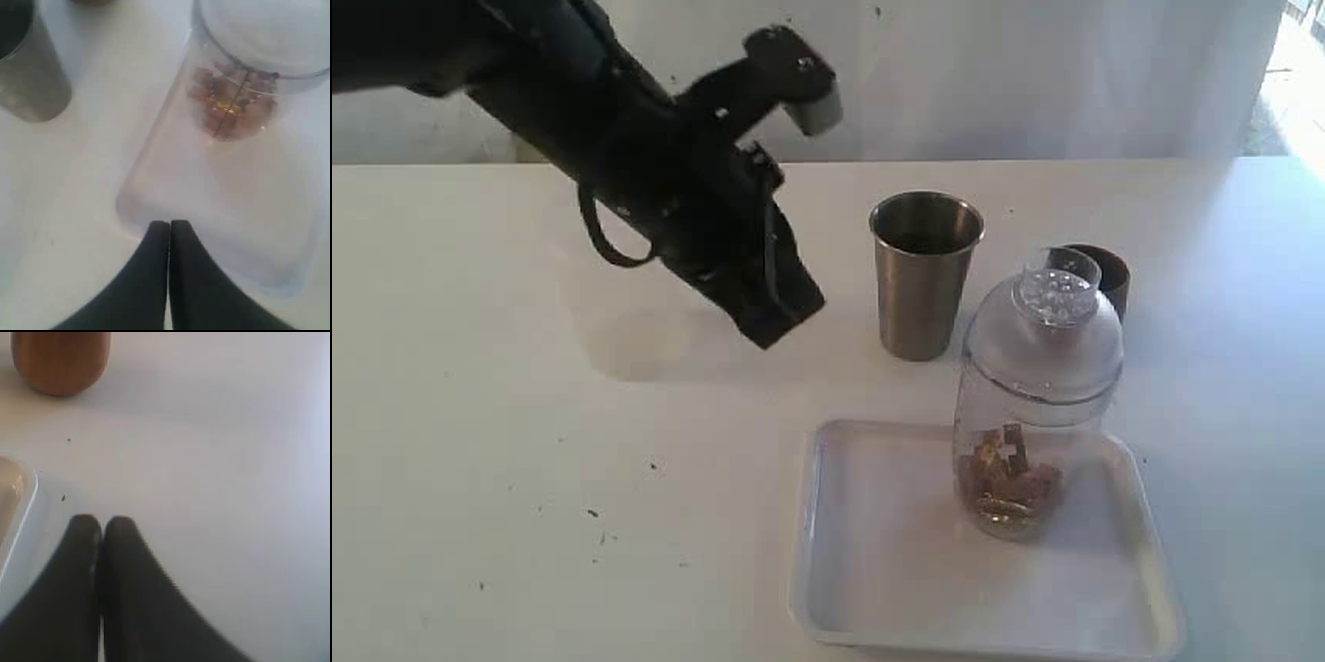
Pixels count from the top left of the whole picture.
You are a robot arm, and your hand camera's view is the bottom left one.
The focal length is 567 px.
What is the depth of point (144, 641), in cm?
7.3
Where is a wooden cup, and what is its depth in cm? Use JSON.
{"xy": [61, 332], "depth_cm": 39.6}
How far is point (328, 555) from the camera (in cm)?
33.1
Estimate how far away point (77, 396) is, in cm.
44.7
